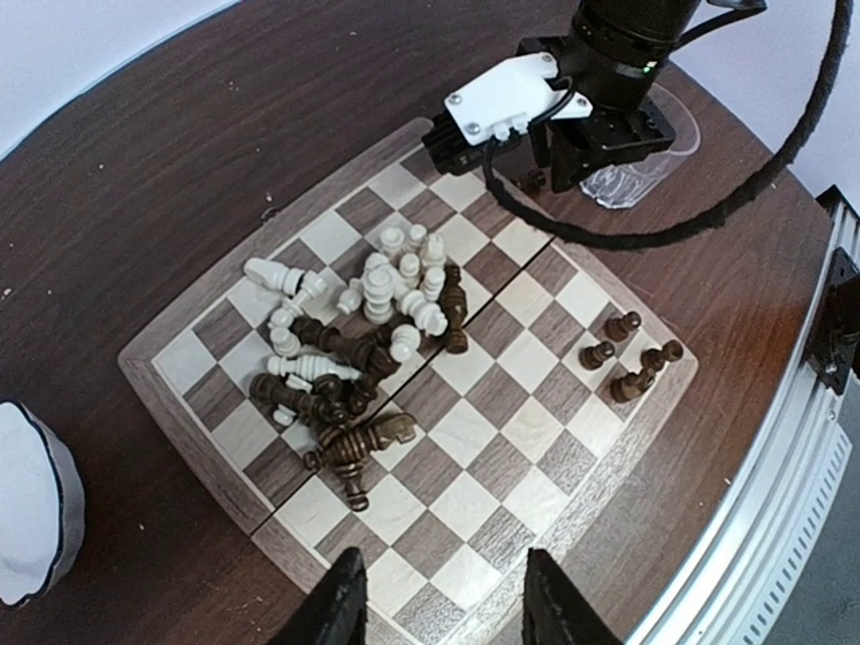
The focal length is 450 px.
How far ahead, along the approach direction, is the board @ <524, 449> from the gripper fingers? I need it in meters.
0.147 meters in the pointing direction.
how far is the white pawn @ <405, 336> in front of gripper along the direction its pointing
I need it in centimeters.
Something like 16.1 centimeters.
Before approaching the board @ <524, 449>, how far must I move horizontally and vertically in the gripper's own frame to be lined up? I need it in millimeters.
Shift 46 millimeters right and 82 millimeters down.
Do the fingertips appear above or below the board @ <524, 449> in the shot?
In the shot, the fingertips are below the board @ <524, 449>.
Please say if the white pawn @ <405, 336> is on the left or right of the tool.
Left, judging by the image.
